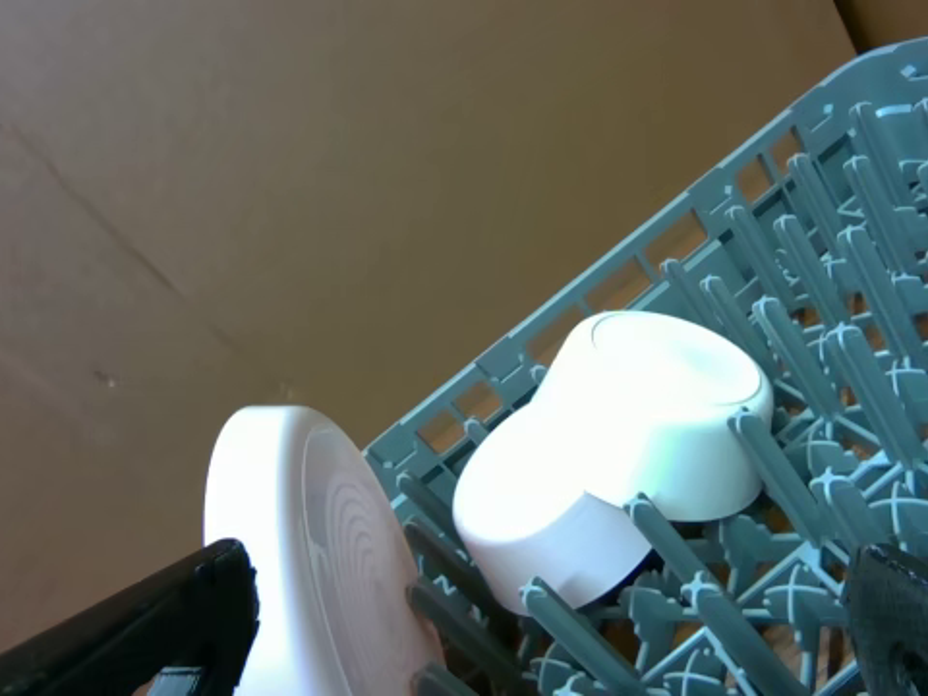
Robot, how far forward along the gripper's axis is the dish rack located at [890, 325] from your fingertips? Measure in centimeters. -> It's 21.8 centimeters.
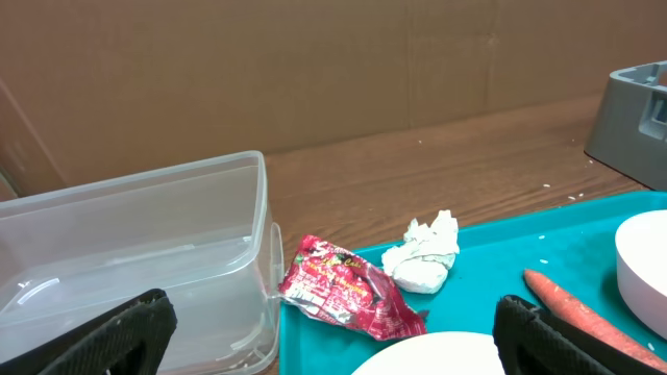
Robot, how far forward along the gripper's axis is the plate located at [454, 353] from your fingertips? Measure in centimeters. -> It's 8.5 centimeters.
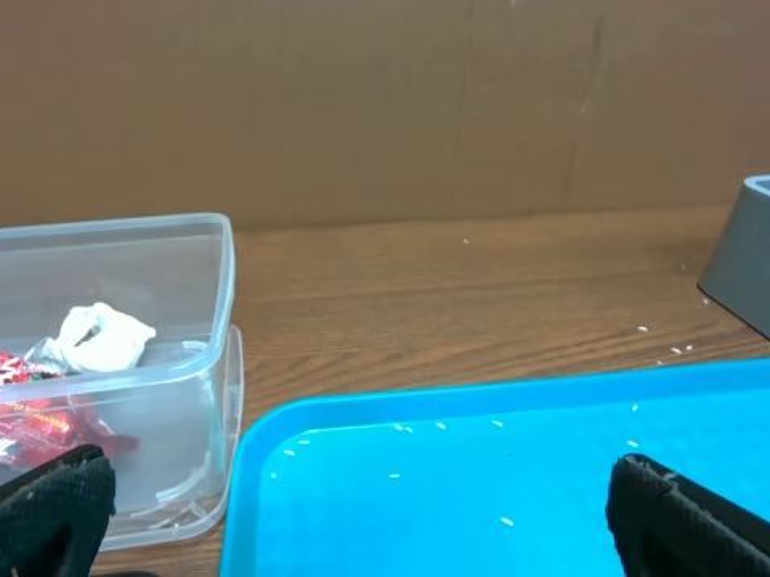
Robot, how far forward along the gripper's axis is the red wrapper located at [37, 427] from your fingertips? Measure in centimeters. -> It's 11.0 centimeters.
